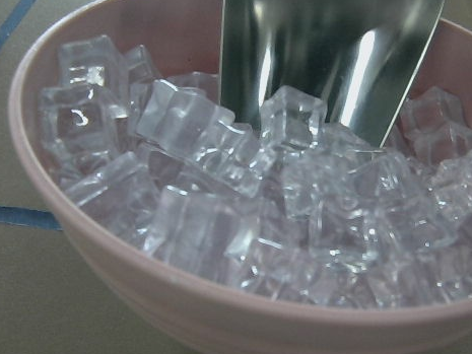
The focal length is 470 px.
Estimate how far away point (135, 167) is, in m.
0.168
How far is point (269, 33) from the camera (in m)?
0.221
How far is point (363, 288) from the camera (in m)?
0.151
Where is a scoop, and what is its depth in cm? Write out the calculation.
Position in the image: (332, 3)
Endpoints: (223, 21), (432, 35)
Apparent size = √((432 − 223)² + (35 − 21)²) = 209 px
Physical size ≈ 9.6 cm
Distance = focal length × physical size ÷ apparent size = 470 × 9.6 ÷ 209 = 21.6 cm
